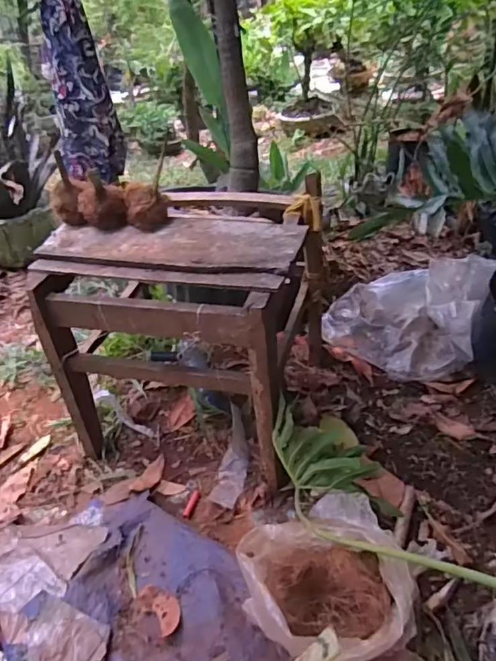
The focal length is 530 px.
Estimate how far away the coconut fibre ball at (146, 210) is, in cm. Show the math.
Edges: (146, 183), (146, 231)
Real size ≈ 8.8 cm
Apparent size = 231 − 183 = 48 px
Distance = focal length × real size / apparent size = 530 × 8.8 / 48 = 97.2 cm
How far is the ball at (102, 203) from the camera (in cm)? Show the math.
Edges: (96, 169), (96, 228)
Real size ≈ 10.9 cm
Apparent size = 228 − 169 = 59 px
Distance = focal length × real size / apparent size = 530 × 10.9 / 59 = 97.9 cm
